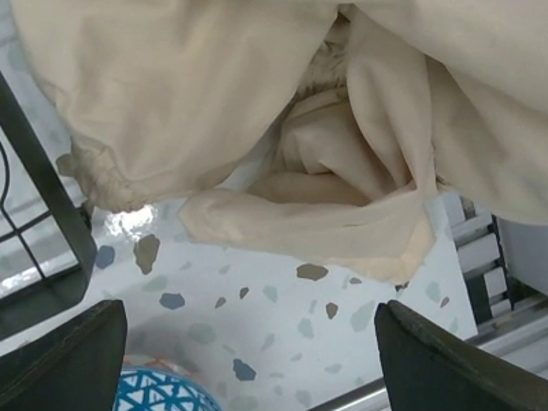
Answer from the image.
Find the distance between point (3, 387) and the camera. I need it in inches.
~3.2 in
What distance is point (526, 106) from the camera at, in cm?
~20.2 cm
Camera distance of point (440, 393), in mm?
~96 mm
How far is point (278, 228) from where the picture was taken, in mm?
~227 mm
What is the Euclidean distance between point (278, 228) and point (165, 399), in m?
~0.186 m
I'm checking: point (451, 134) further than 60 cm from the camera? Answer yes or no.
no
